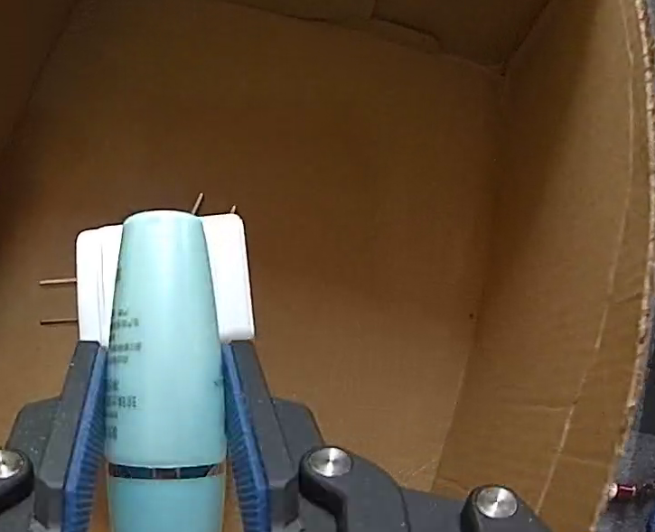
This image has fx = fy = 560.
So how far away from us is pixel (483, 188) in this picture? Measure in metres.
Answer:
I'd say 0.231 m.
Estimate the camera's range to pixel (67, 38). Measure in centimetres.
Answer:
Roughly 22.0 cm from the viewpoint.
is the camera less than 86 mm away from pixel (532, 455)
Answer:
no
